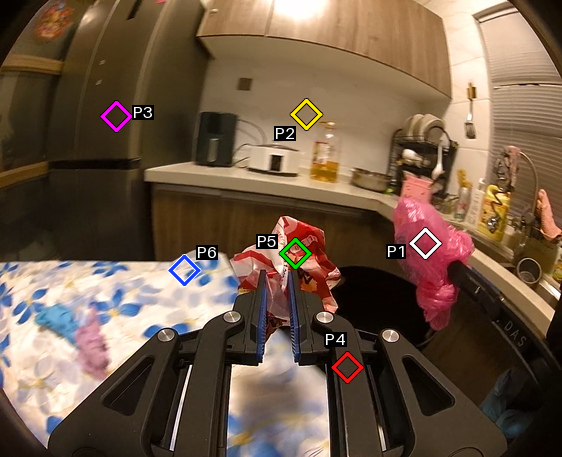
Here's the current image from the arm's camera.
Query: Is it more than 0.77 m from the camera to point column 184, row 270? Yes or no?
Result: no
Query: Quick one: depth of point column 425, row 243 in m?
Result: 0.129
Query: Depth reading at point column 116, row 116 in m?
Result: 0.562
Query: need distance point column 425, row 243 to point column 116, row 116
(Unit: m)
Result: 0.946
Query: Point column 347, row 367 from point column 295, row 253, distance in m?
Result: 0.086
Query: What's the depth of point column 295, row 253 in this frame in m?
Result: 0.134
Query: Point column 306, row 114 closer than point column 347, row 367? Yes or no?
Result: no
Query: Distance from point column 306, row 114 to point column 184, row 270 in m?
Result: 1.173
